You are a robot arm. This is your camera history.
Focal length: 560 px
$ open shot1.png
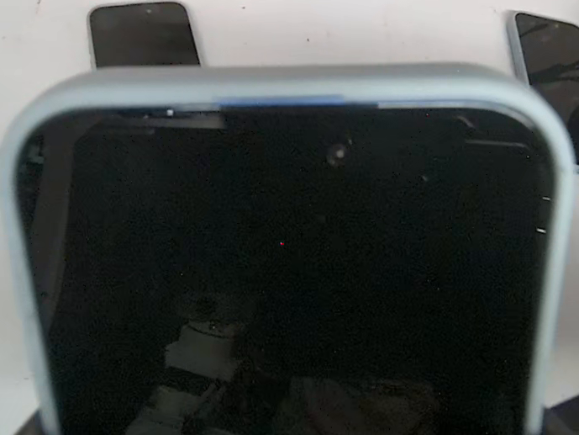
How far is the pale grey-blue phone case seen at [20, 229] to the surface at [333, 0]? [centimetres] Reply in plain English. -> distance from the pale grey-blue phone case seen at [20, 229] to the surface at [333, 0] is roughly 43.0 centimeters
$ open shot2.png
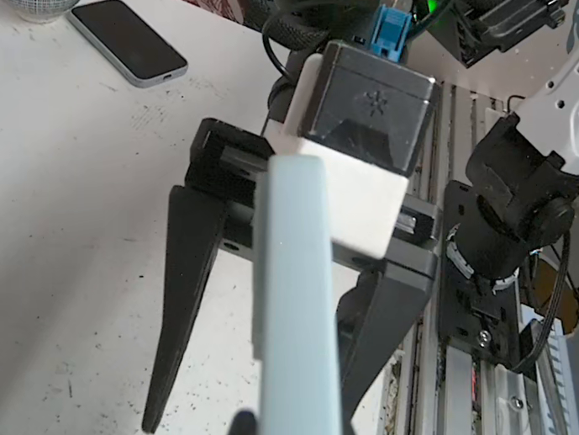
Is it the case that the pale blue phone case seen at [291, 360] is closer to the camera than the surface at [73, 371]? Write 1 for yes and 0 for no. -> 1
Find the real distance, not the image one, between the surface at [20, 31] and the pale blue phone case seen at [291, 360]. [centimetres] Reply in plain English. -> As the crow flies, the surface at [20, 31] to the pale blue phone case seen at [291, 360] is 64.7 centimeters.
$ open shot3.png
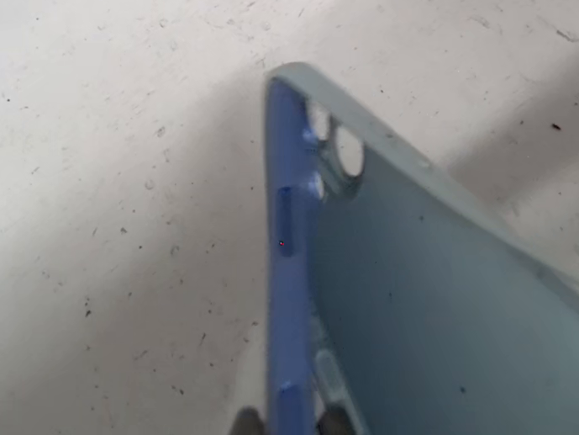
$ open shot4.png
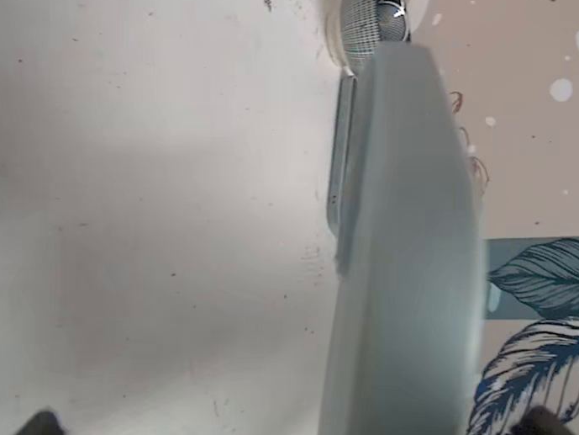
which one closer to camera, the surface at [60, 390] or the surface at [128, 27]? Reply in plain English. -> Of the two, the surface at [60, 390] and the surface at [128, 27], the one nearest the camera is the surface at [60, 390].
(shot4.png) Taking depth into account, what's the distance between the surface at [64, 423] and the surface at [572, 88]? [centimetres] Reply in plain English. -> distance from the surface at [64, 423] to the surface at [572, 88] is roughly 59.9 centimeters
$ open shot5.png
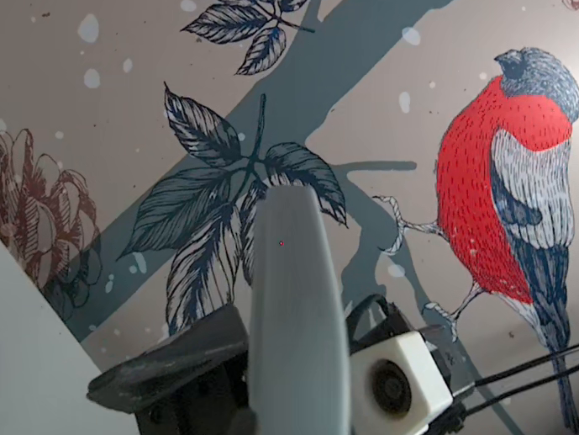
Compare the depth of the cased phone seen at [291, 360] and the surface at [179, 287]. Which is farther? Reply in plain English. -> Comparing the surface at [179, 287] and the cased phone seen at [291, 360], the more distant object is the surface at [179, 287].
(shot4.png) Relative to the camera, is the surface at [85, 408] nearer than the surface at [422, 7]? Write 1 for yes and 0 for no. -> 1
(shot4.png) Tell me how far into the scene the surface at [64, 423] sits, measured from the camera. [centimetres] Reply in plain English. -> The distance from the camera to the surface at [64, 423] is 22.7 centimeters.
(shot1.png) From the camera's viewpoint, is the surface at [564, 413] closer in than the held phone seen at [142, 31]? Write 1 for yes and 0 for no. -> 1
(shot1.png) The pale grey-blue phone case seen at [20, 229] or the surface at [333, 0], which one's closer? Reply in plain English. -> Of the pale grey-blue phone case seen at [20, 229] and the surface at [333, 0], the one nearer the lens is the pale grey-blue phone case seen at [20, 229].
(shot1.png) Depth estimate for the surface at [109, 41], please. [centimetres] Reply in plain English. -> Measured from the camera, the surface at [109, 41] is 38.0 centimeters away.
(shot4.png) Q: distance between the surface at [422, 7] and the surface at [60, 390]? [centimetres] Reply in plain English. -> The Euclidean distance from the surface at [422, 7] to the surface at [60, 390] measures 62.1 centimeters.
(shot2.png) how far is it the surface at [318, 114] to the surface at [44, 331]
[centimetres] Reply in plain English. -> A straight line from the surface at [318, 114] to the surface at [44, 331] would be 33.9 centimeters long.
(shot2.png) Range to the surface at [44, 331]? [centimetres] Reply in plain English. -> The distance from the camera to the surface at [44, 331] is 41.3 centimeters.
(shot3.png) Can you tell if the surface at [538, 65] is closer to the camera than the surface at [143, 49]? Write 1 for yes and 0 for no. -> 1
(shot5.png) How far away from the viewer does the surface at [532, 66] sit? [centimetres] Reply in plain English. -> Looking through the camera, the surface at [532, 66] is about 66.9 centimeters away.
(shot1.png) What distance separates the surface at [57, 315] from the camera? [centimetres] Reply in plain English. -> Along the camera's viewing axis, the surface at [57, 315] is 8.0 centimeters out.
